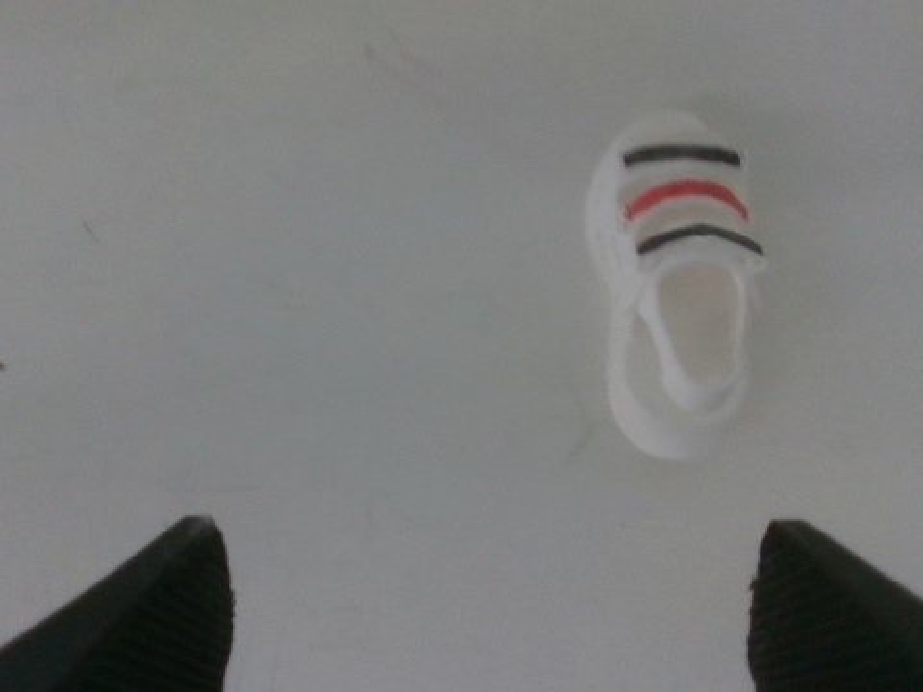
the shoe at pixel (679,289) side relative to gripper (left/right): right
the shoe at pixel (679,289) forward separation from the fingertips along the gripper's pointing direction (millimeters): 161
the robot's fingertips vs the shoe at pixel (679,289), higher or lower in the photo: lower
